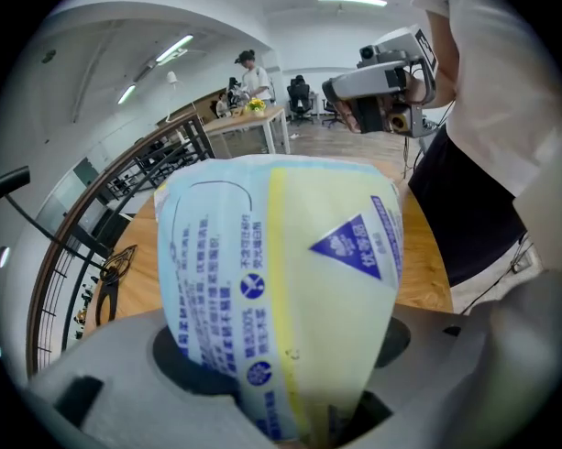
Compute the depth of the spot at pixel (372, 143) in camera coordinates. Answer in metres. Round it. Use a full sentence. The spot at pixel (372, 143) is at a depth of 2.1 meters.
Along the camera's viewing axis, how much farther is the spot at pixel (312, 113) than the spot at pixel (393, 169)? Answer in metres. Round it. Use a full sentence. Measured from the camera, the spot at pixel (312, 113) sits behind the spot at pixel (393, 169) by 3.1 meters.
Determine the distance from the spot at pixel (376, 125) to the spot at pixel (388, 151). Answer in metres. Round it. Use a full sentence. The straight-line distance between the spot at pixel (376, 125) and the spot at pixel (388, 151) is 2.6 meters.
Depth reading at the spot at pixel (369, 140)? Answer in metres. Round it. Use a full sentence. The range from the camera to the spot at pixel (369, 140) is 2.2 meters.
